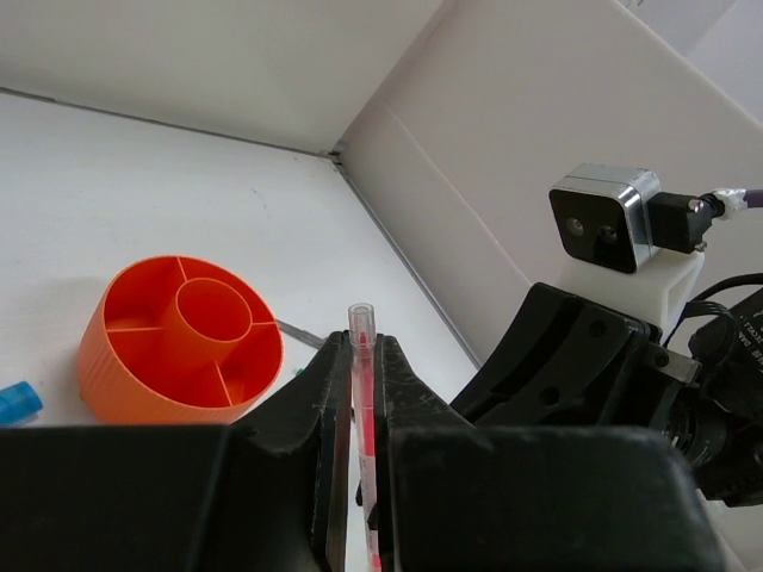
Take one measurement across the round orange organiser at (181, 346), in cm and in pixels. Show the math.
Physical size ≈ 15.2 cm
Edge pixels: (82, 340), (281, 340)
Size in pixels = 281 - 82 = 199 px
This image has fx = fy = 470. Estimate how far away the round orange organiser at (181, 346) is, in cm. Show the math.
Distance = focal length · physical size / size in pixels = 470 · 15.2 / 199 = 35.9 cm
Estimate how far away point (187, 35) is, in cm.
60.1
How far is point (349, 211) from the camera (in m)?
0.872
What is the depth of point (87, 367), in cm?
34.1
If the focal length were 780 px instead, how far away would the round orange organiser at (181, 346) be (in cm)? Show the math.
Distance = focal length · physical size / size in pixels = 780 · 15.2 / 199 = 59.6 cm
